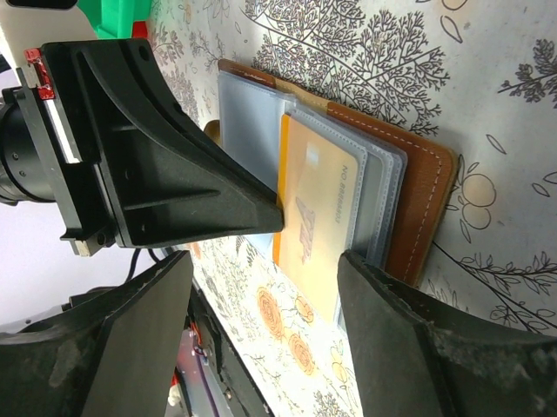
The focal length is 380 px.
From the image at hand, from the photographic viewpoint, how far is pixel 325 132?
147 mm

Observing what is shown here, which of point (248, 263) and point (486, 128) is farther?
point (248, 263)

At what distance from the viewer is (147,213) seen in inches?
7.81

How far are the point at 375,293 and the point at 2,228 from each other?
2.336ft

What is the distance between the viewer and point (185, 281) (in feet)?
0.438

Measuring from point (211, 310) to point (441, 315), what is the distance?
38.1 cm

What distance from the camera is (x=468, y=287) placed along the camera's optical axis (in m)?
0.118

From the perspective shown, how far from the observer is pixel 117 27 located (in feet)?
1.058

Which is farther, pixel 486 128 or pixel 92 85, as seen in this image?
pixel 92 85

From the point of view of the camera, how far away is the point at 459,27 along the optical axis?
101 millimetres

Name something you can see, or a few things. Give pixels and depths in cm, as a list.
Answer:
- card [320,217]: 16.2 cm

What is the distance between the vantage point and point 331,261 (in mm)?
165

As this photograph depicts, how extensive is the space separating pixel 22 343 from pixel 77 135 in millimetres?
131

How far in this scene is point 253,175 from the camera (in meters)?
0.211

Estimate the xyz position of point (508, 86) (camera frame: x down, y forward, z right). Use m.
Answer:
(-0.030, 0.093, 0.056)

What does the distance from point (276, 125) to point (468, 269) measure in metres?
0.103

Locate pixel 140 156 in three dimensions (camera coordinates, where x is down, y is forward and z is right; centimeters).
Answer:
(-2.6, 18.6, -6.9)

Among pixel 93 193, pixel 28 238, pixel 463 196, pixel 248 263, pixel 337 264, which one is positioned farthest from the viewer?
pixel 28 238
